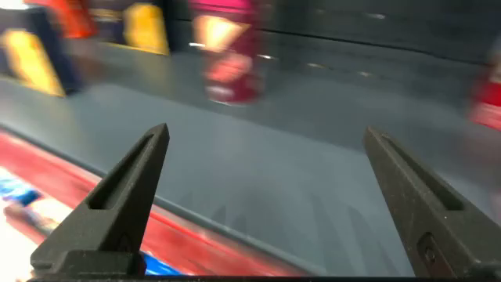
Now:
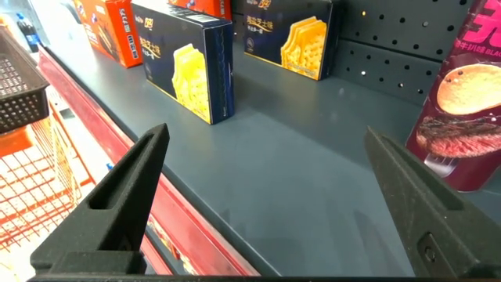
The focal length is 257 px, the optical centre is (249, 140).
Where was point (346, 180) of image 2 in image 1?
[167, 112]
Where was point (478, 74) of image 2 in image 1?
[213, 23]
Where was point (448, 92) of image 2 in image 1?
[208, 38]
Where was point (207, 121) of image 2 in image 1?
[64, 95]
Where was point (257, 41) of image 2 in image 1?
[115, 32]
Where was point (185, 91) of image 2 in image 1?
[39, 74]
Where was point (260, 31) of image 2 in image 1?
[114, 23]
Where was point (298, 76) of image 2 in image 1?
[151, 54]
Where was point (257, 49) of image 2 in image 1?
[117, 39]
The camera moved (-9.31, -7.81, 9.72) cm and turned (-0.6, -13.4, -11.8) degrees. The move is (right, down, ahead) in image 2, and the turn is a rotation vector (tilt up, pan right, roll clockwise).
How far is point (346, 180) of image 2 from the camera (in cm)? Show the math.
In image 1: (167, 112)
Lens distortion: small
Corrected for the turn = (167, 112) rotated by (0.6, 13.4, 11.8) degrees = (237, 101)
Shift in x = 237 - 346 = -109 px
Pixels from centre = 237 - 249 = -12 px
Depth = (focal length * move right - pixels from centre * move ahead) / shift = (257 * (-9.31) - (-12) * 9.72) / (-109) = (-2392.67 - (-116.64)) / (-109) = -2276.03 / (-109) = 20.9 cm
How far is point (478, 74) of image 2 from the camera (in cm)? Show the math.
In image 1: (213, 23)
Lens distortion: small
Corrected for the turn = (213, 23) rotated by (0.6, 13.4, 11.8) degrees = (298, 20)
Shift in x = 298 - 478 = -180 px
Pixels from centre = 298 - 249 = 49 px
Depth = (focal length * move right - pixels from centre * move ahead) / shift = (257 * (-9.31) - 49 * 9.72) / (-180) = (-2392.67 - 476.28) / (-180) = -2868.95 / (-180) = 15.9 cm
